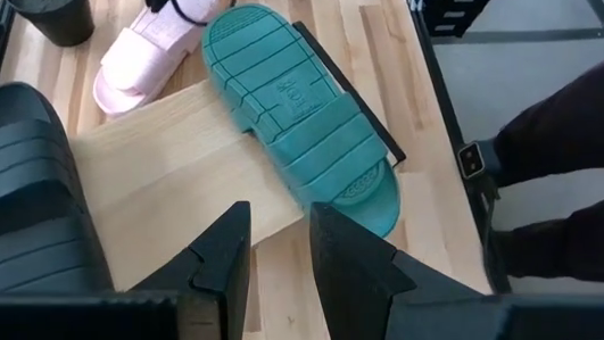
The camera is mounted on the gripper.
Query: How far away from the fingertips is the green slide at (x=287, y=102)? Measure in cm.
Result: approx. 26.1 centimetres
Query: How far forward, along the gripper's axis, is the black slide at (x=16, y=208) from the tips of the jaws? Measure in cm.
Result: approx. 17.1 centimetres
Query: L/R offset to the black slide at (x=16, y=208) from the tips? Measure in cm.
Result: left by 20.5 centimetres
